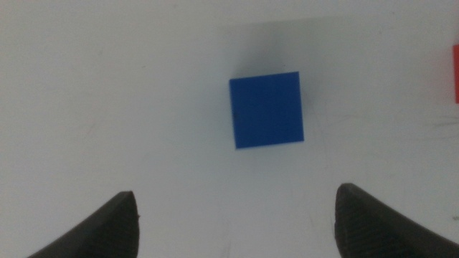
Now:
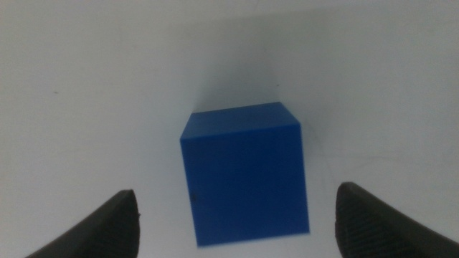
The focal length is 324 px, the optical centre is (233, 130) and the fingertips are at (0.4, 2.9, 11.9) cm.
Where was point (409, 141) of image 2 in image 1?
[371, 105]
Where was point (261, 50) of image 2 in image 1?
[274, 43]
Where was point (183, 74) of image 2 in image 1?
[225, 56]
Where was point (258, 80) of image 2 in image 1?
[272, 61]
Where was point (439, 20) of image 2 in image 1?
[385, 26]
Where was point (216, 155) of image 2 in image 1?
[250, 89]
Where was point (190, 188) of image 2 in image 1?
[233, 109]
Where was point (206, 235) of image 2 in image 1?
[242, 139]
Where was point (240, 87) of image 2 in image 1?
[260, 65]
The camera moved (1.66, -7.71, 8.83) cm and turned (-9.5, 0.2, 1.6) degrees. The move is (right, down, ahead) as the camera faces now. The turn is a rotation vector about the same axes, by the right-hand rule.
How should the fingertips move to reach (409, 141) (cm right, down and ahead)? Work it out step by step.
Match in image 1: (371, 105)
Lens distortion: small
Without the rotation = (371, 105) rotated by (9.5, -0.2, -1.6) degrees = (372, 46)
Shift in y = 46 - 141 = -95 px
Pixels from centre = 46 - 130 = -84 px
Depth = (focal length × move down - pixels from centre × move ahead) / shift = (324 × (-7.71) - (-84) × 8.83) / (-95) = (-2498.04 - (-741.72)) / (-95) = -1756.32 / (-95) = 18.5 cm
Right of the camera = (x - centre x) × depth / focal length = (409 - 233) × 18.5 / 324 = 10.0 cm
Down from the camera = (y - centre y) × depth / focal length = (141 - 130) × 18.5 / 324 = 0.6 cm
Offset = (right, down, depth) - fingertips = (10.0, 0.6, 18.5) - (0.4, 2.9, 11.9) = (9.6, -2.3, 6.6) cm
Between the fingers? no
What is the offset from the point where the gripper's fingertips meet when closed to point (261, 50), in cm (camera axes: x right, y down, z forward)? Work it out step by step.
Match in image 1: (274, 43)
Lens distortion: small
Without the rotation = (274, 43) rotated by (9.5, -0.2, -1.6) degrees = (272, -19)
Shift in y = -19 - 50 = -69 px
Pixels from centre = -19 - 130 = -149 px
Depth = (focal length × move down - pixels from centre × move ahead) / shift = (324 × (-7.71) - (-149) × 8.83) / (-69) = (-2498.04 - (-1315.67)) / (-69) = -1182.37 / (-69) = 17.1 cm
Right of the camera = (x - centre x) × depth / focal length = (261 - 233) × 17.1 / 324 = 1.5 cm
Down from the camera = (y - centre y) × depth / focal length = (50 - 130) × 17.1 / 324 = -4.2 cm
Offset = (right, down, depth) - fingertips = (1.5, -4.2, 17.1) - (0.4, 2.9, 11.9) = (1.1, -7.1, 5.2) cm
Between the fingers? no
